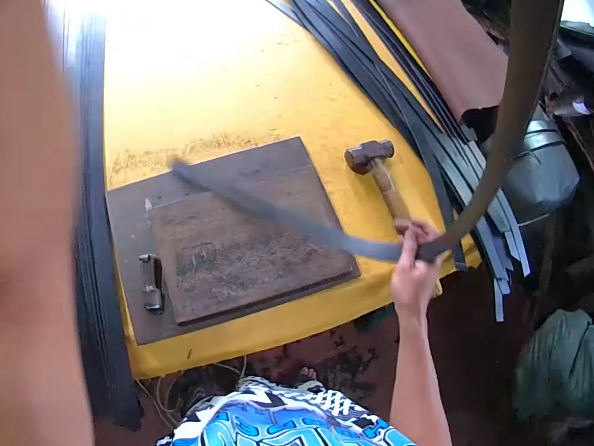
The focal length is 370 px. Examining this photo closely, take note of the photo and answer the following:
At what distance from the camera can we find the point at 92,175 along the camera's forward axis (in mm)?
641

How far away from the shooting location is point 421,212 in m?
0.702

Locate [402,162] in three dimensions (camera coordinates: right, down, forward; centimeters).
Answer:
(22.7, -12.3, 75.5)

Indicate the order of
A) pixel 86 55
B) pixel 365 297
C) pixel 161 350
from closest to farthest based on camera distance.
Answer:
pixel 161 350, pixel 365 297, pixel 86 55

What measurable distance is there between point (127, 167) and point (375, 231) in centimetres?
49.7

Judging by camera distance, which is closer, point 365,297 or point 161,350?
point 161,350

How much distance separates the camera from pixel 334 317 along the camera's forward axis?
0.648 metres

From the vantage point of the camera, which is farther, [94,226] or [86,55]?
[86,55]

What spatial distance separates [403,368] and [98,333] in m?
0.470

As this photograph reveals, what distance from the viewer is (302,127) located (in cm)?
77.2

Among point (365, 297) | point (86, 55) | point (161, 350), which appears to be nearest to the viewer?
point (161, 350)

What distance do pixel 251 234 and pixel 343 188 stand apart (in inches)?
8.14

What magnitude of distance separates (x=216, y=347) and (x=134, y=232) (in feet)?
0.820

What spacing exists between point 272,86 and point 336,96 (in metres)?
0.149

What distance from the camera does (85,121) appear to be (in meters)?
0.684

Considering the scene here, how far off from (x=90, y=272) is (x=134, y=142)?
289mm

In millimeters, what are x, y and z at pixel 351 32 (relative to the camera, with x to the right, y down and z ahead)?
(171, -514, 919)

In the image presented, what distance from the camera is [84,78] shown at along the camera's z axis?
2.421 feet

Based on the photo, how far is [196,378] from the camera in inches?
48.43

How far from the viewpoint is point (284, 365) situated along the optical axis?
137.8 centimetres

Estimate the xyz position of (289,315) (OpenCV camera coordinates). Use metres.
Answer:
(-0.009, 0.157, 0.622)

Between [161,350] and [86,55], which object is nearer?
[161,350]

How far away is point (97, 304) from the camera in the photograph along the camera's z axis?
0.550 metres
